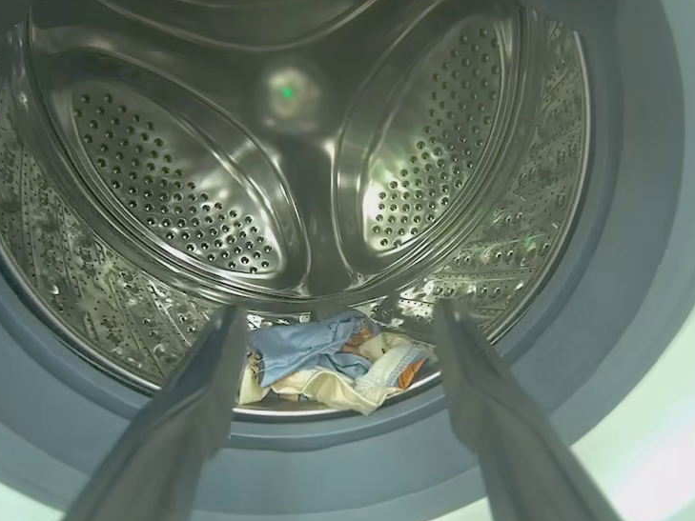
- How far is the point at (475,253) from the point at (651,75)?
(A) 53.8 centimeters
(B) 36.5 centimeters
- (B)
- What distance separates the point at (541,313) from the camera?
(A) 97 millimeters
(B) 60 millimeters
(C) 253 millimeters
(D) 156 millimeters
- (C)
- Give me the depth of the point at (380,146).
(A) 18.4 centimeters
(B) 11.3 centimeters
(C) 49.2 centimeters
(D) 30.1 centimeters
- (C)
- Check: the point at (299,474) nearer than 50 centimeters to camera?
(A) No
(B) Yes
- (B)
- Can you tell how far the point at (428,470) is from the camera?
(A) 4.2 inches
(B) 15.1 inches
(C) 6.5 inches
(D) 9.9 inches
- (D)
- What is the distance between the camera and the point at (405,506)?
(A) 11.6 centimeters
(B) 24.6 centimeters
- (B)
